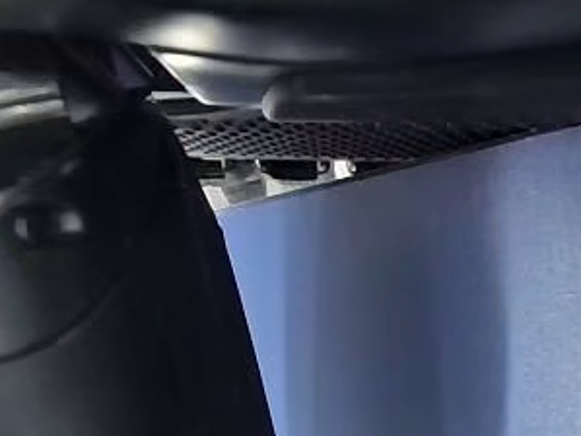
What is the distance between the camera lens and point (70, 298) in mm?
45

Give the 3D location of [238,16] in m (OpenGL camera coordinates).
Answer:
(-0.004, 0.015, -0.048)

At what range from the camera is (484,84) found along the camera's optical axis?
0.191 feet

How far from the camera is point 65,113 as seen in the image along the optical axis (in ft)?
0.154

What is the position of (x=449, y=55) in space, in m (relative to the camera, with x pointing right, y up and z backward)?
(0.014, 0.014, -0.053)

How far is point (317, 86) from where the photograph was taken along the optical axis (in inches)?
2.21

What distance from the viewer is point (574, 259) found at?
90mm

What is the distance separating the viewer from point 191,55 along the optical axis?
5.2 centimetres

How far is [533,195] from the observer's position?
0.093 m

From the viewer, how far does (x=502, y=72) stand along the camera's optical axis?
56mm

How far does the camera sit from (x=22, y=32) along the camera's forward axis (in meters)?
0.047

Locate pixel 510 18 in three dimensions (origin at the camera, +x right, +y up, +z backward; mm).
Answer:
(18, 16, -50)

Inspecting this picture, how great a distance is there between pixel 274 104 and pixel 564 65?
27mm
